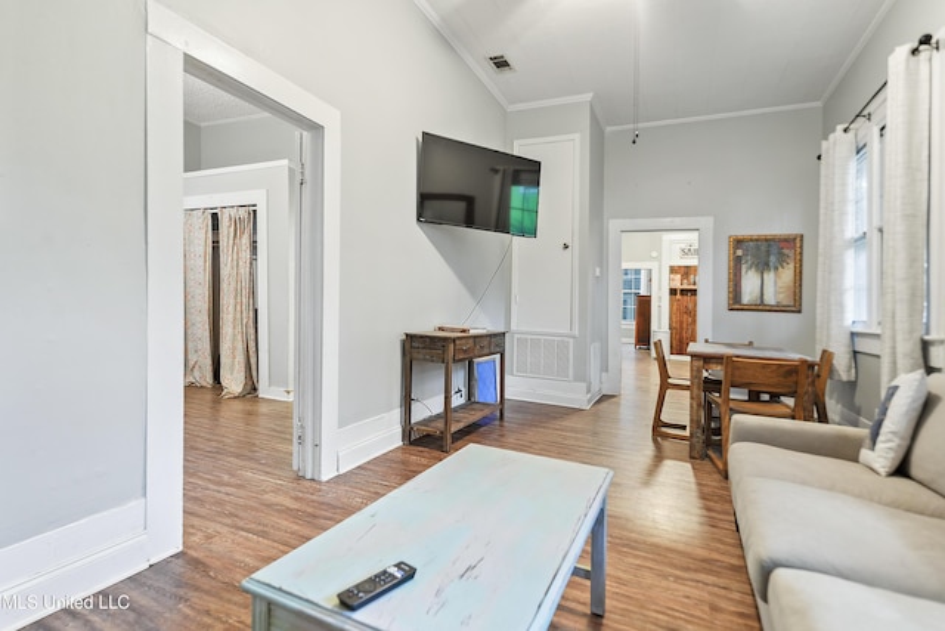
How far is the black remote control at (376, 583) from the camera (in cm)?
91.7
